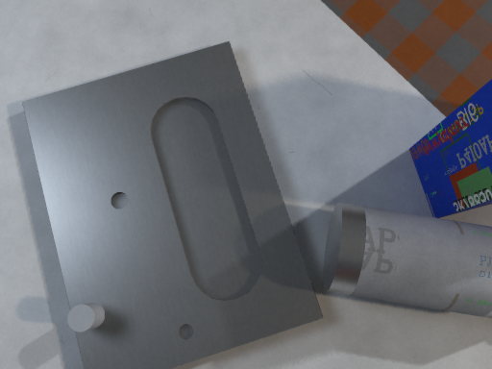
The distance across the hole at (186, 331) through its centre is 1.0 cm.
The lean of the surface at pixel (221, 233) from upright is 90°.
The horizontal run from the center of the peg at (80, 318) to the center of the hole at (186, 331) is 6.6 cm.
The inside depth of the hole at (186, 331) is 0.4 cm.
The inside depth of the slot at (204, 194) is 0.6 cm.
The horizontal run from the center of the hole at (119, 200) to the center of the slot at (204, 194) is 6.2 cm.
